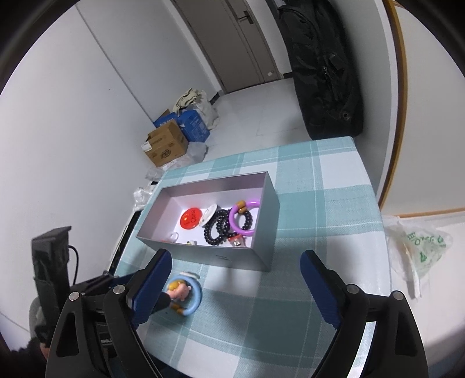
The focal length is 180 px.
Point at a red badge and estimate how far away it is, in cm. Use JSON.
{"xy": [189, 219], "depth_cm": 28.7}
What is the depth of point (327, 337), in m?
0.117
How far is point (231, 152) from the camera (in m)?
1.179
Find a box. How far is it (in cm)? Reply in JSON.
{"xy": [225, 192], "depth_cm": 24.8}
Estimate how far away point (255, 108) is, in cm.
153.5
